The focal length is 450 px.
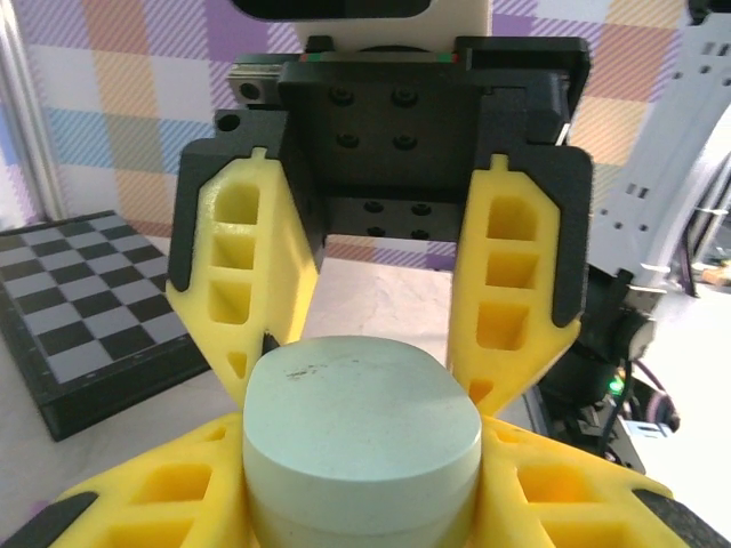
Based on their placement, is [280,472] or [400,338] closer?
[280,472]

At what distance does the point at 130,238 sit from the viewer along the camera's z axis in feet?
1.95

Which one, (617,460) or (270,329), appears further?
(617,460)

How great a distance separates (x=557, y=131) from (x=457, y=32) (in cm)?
4.6

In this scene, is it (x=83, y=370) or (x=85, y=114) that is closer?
(x=83, y=370)

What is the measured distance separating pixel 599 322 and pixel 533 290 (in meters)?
0.32

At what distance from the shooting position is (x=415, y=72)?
11.2cm

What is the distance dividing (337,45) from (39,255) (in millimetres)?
557

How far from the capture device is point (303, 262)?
134 millimetres

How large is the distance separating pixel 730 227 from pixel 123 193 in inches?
44.99

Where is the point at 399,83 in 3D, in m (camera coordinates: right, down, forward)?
(0.010, -0.047, 0.110)

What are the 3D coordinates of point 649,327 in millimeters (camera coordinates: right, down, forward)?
(236, 42, 361)

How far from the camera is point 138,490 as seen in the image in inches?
2.47

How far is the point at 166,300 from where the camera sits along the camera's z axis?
47.3 centimetres

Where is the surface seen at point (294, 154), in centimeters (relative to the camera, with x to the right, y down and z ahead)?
(-1.8, -3.3, 12.2)

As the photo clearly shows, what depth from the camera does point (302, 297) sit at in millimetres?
133

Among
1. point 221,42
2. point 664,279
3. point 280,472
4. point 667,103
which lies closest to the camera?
point 280,472

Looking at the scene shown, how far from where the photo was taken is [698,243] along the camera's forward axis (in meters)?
0.64

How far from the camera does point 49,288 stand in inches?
18.72

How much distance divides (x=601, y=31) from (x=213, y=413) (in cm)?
65.0

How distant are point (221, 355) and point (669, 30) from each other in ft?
2.35

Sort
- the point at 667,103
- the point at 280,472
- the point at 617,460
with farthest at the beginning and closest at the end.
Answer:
the point at 617,460 → the point at 667,103 → the point at 280,472

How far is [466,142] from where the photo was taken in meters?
0.12
